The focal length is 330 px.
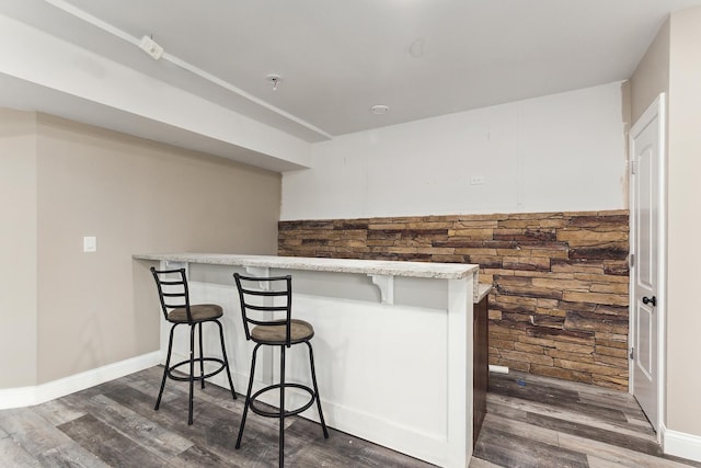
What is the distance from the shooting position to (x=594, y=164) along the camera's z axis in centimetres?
292

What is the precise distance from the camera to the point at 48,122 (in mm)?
2619

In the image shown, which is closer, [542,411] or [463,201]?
[542,411]

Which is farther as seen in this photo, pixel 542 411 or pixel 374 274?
pixel 542 411

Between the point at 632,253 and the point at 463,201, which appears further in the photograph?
the point at 463,201

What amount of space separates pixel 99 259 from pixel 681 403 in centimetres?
431

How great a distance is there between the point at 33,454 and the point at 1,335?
104 centimetres

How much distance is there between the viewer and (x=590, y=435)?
2145 mm

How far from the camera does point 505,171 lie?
130 inches

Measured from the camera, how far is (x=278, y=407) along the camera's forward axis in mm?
2453

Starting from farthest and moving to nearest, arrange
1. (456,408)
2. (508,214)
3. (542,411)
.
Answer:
(508,214) → (542,411) → (456,408)

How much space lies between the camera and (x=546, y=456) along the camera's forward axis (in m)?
1.93

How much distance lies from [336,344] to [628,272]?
97.5 inches

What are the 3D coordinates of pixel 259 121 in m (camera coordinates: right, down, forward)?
(-1.02, -1.25, 3.71)

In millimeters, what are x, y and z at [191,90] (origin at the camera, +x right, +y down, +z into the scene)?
(-1406, -1266, 2951)

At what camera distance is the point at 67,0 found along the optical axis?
1859mm

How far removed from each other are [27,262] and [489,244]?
12.8 ft

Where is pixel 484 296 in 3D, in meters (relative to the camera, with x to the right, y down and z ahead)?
(0.91, 0.42, 2.27)

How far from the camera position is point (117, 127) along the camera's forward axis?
293cm

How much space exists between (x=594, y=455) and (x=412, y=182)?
2770mm

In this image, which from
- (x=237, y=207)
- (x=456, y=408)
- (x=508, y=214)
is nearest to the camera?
(x=456, y=408)

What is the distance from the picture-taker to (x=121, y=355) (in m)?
3.07

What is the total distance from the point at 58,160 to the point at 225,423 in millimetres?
2420
